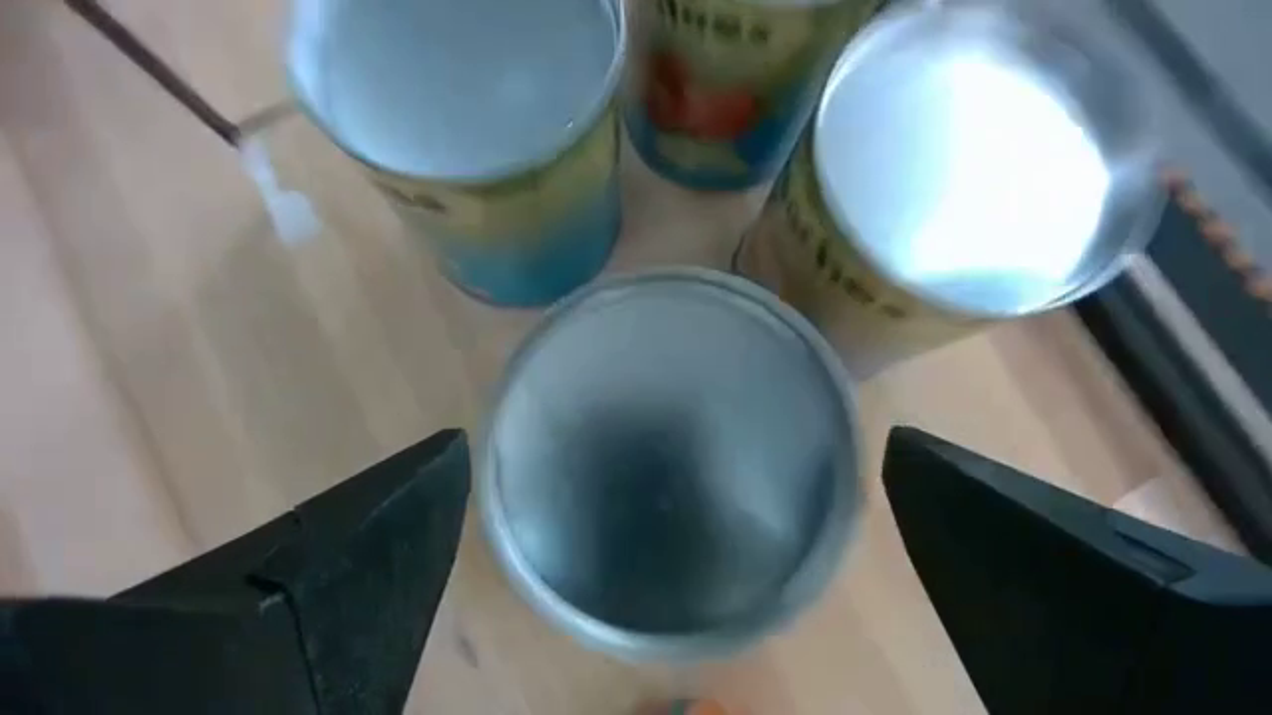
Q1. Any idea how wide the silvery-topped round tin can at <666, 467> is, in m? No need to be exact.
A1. ~0.07m

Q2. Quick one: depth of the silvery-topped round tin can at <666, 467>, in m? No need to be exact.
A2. ~0.11m

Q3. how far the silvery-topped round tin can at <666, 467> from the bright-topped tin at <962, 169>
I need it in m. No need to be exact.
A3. ~0.08m

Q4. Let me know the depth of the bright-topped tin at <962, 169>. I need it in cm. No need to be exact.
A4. ~12cm

